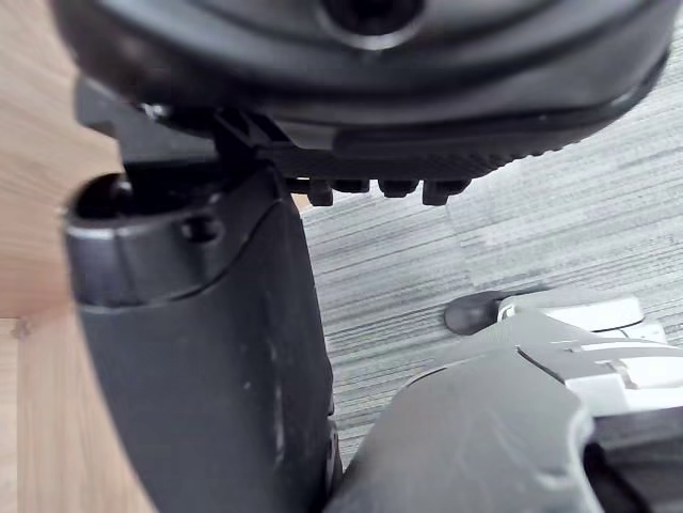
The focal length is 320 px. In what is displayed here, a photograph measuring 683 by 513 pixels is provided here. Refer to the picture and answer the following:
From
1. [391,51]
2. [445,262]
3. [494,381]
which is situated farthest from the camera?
[445,262]

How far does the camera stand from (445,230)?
1.953ft

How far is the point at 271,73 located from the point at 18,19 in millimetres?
311

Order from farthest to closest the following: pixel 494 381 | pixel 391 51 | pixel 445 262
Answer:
1. pixel 445 262
2. pixel 494 381
3. pixel 391 51

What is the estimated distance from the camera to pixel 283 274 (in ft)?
0.208

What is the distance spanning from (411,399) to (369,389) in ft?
1.707

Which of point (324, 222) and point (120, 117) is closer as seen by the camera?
point (120, 117)

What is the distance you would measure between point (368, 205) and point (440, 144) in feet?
1.918

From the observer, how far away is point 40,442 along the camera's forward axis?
1.971 ft

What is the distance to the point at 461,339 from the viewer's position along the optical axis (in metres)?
0.562

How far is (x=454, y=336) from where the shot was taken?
0.566 m

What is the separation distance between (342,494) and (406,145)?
0.253ft

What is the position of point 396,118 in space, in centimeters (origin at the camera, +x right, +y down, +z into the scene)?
(0.8, -2.3, 5.1)

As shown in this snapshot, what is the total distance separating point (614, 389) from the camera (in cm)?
6.4

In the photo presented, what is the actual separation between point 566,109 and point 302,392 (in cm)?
7.3

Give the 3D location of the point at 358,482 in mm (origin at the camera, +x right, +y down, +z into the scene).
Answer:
(2, 50, 74)

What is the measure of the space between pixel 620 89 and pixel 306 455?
91 mm

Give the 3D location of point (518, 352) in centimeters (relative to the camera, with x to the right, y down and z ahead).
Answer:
(4.6, 2.4, 8.7)

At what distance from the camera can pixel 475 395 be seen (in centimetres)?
7.5

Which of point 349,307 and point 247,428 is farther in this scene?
point 349,307

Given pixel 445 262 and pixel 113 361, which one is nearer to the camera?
pixel 113 361

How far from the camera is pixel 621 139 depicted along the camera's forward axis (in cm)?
54.1

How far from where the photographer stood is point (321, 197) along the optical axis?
108 mm
